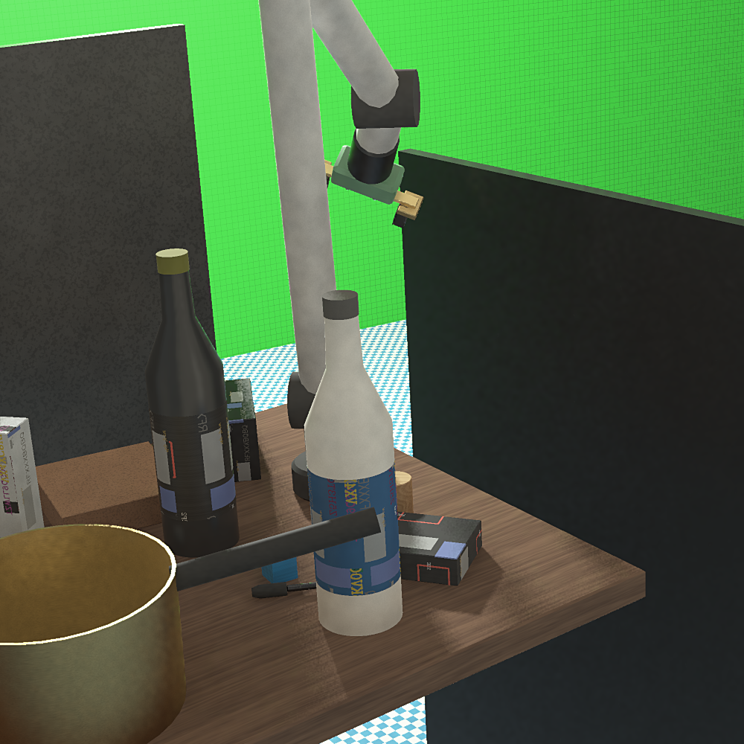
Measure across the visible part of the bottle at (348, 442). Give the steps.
True size ≈ 30.6 cm
Opposite edges: (340, 290), (360, 635)
Apparent size = √((360 - 340)² + (635 - 290)²) = 346 px
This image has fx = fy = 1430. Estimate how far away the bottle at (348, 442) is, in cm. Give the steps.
Distance from the camera = focal length · true size / apparent size = 1430 · 30.6 / 346 = 126.5 cm
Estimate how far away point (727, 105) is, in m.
5.21
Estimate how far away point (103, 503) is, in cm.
146.3
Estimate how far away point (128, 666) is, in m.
1.08
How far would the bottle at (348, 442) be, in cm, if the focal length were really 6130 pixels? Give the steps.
Distance from the camera = focal length · true size / apparent size = 6130 · 30.6 / 346 = 542.1 cm
